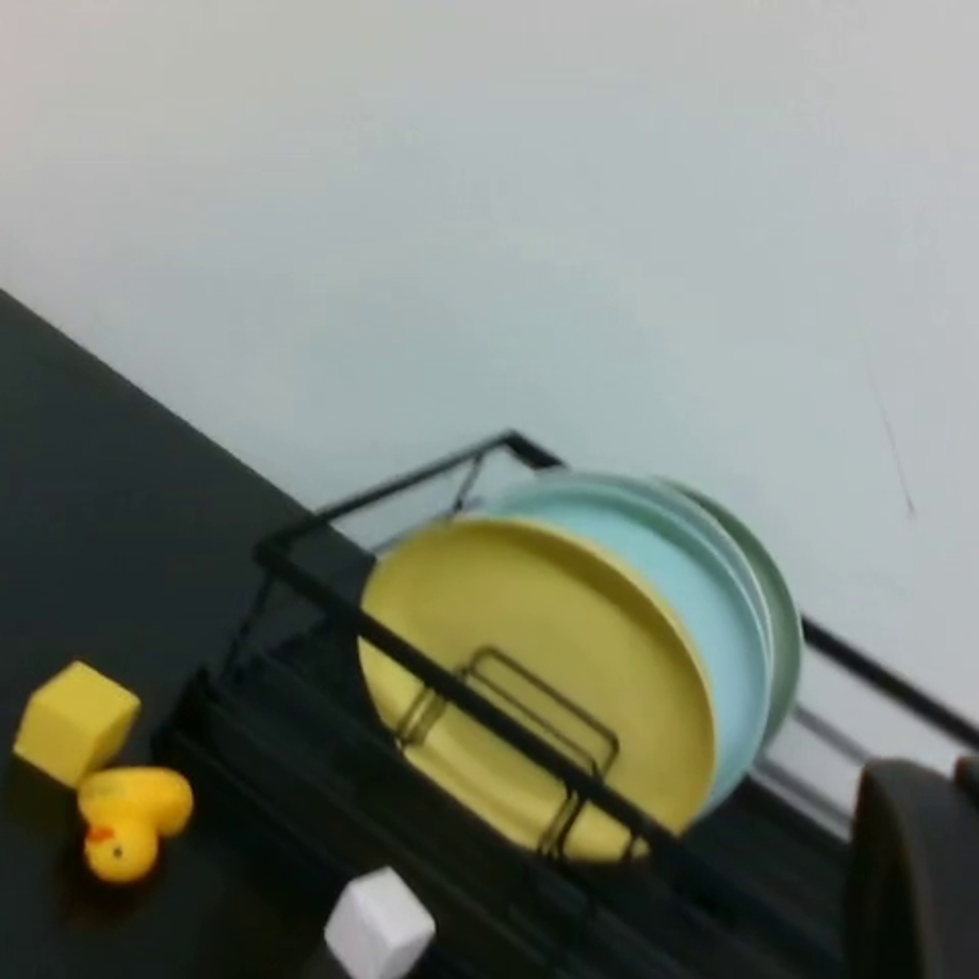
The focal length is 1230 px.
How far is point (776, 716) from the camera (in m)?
0.64
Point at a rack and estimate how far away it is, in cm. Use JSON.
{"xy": [290, 759], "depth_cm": 60.1}
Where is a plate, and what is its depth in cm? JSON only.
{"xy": [500, 600], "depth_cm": 61.6}
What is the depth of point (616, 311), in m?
0.75
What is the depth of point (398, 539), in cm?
85.4
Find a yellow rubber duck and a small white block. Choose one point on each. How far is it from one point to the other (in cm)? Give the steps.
Yellow rubber duck: at (133, 806), depth ≈ 51.7 cm
Small white block: at (378, 929), depth ≈ 52.0 cm
Gap in the image plane ≈ 11.4 cm
Depth gap = 52.0 - 51.7 = 0.3 cm
Total distance = √(gap in the image plane² + depth gap²) = √(11.4² + 0.3²) = 11.4 cm
